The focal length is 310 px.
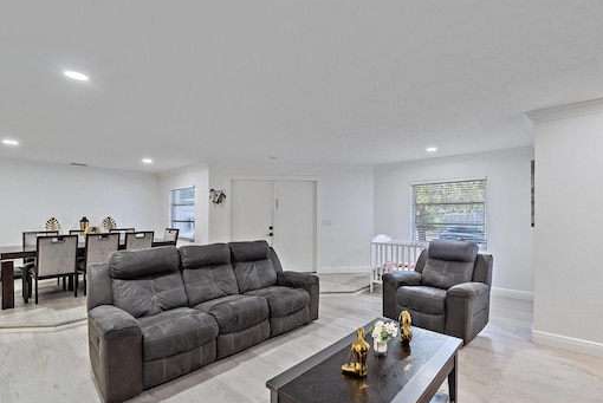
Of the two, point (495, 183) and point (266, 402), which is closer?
point (266, 402)

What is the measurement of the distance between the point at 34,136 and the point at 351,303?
5.06m

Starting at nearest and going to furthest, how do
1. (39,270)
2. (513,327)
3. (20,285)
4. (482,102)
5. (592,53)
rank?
(592,53)
(482,102)
(513,327)
(39,270)
(20,285)

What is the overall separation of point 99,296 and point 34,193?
534cm

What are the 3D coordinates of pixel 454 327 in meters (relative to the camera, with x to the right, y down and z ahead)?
(1.57, 1.29, 2.96)

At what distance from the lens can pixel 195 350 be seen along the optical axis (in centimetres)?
260

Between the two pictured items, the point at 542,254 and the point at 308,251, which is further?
the point at 308,251

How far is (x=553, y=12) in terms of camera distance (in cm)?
154

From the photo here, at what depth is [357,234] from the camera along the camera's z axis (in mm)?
6587

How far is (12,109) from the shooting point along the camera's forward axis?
3365 mm

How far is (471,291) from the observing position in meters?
2.95

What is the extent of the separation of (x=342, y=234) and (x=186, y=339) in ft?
14.7

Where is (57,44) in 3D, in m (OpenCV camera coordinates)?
(-1.51, -0.98, 2.05)

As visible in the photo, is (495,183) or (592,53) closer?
(592,53)

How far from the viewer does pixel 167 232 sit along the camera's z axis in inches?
275

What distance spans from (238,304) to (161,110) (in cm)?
215

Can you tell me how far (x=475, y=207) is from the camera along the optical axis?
16.8ft

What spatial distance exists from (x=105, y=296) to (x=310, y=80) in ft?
8.44

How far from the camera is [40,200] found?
6657mm

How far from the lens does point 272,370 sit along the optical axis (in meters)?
2.61

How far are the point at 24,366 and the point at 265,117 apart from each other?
10.5 feet

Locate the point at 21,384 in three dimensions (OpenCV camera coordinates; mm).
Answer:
(-2162, 1433, 2486)

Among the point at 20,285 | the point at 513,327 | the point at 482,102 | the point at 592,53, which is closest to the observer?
the point at 592,53
